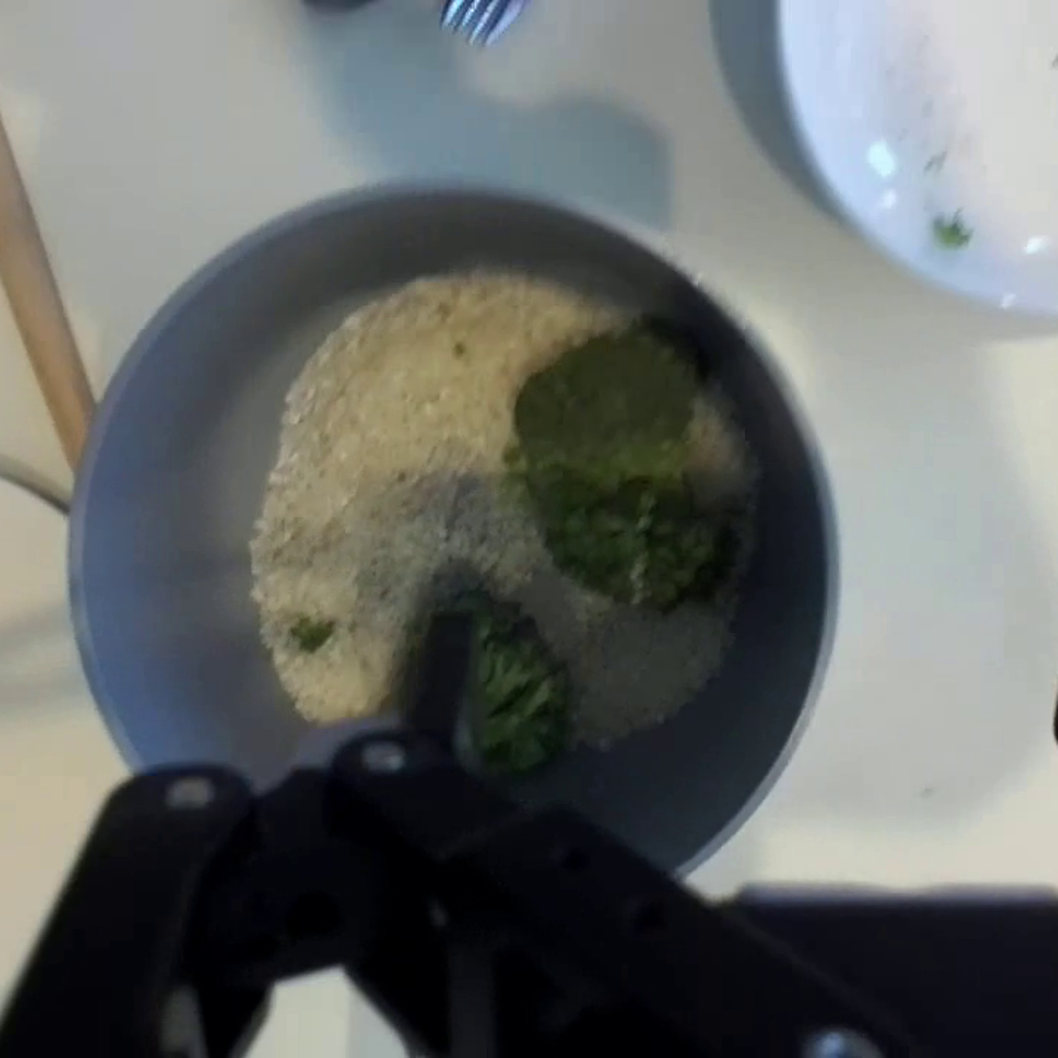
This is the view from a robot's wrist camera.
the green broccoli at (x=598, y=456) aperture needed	2.2 in
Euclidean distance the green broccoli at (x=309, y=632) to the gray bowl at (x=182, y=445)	3.5 in
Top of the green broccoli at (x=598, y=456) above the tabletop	2.0 in
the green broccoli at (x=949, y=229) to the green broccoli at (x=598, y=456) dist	5.5 in
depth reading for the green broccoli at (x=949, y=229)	14.1 in
